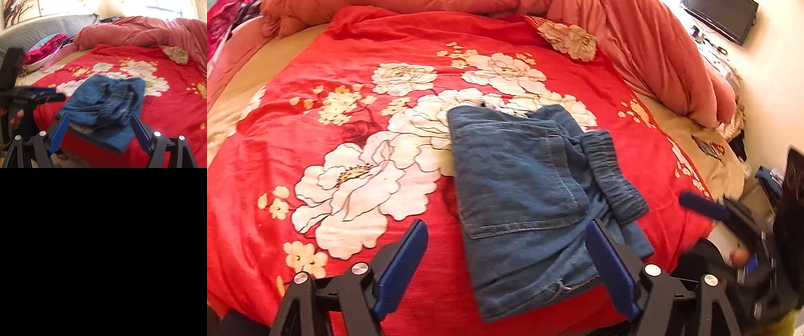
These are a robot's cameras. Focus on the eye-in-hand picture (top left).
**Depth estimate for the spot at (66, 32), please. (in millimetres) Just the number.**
1254

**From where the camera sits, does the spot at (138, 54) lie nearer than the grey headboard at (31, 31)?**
Yes.

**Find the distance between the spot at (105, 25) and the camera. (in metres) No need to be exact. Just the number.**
0.72

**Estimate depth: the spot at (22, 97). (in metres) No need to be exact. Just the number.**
0.11

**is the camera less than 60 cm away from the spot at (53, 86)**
Yes.

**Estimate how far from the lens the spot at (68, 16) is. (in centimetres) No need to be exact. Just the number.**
128

